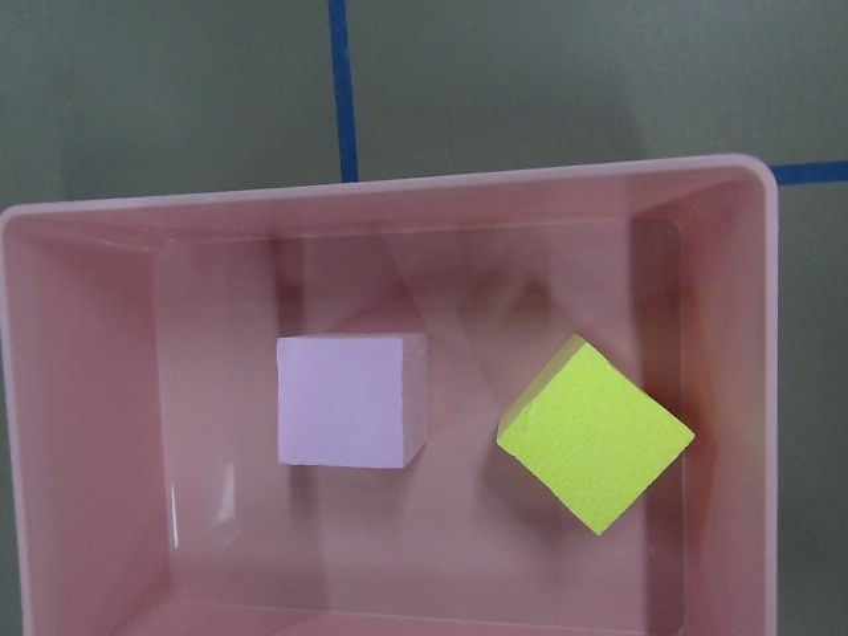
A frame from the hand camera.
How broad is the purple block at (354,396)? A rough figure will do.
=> 8 cm
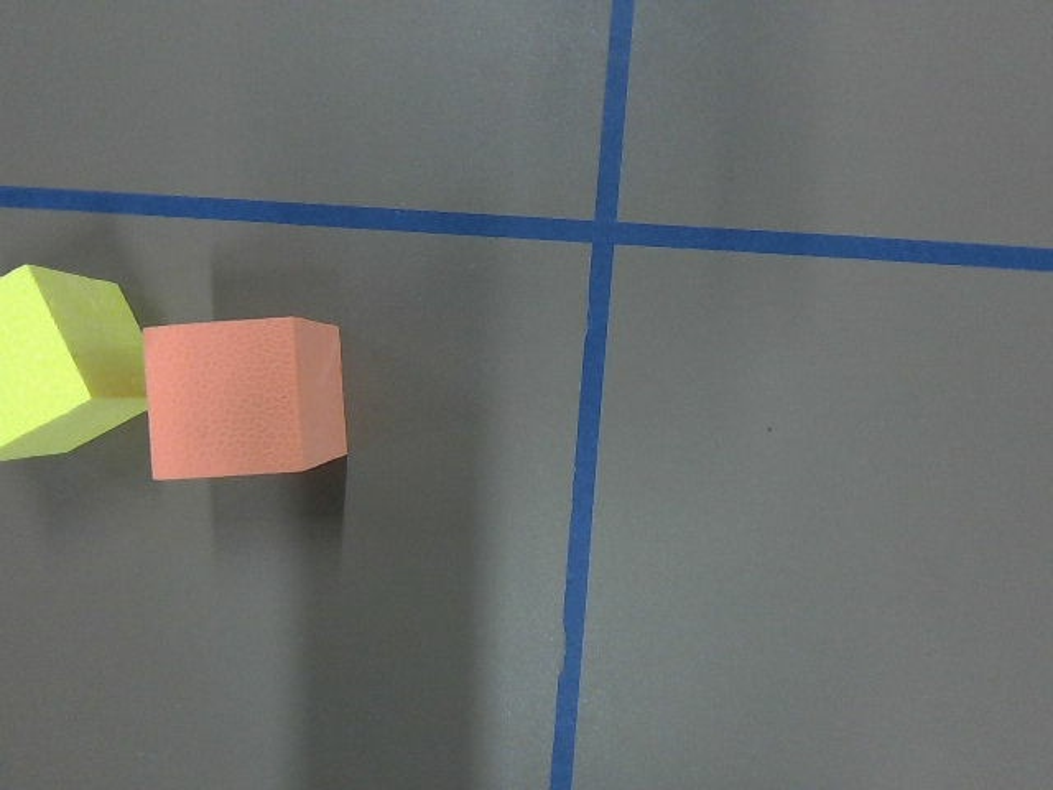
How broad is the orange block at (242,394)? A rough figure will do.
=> 8 cm
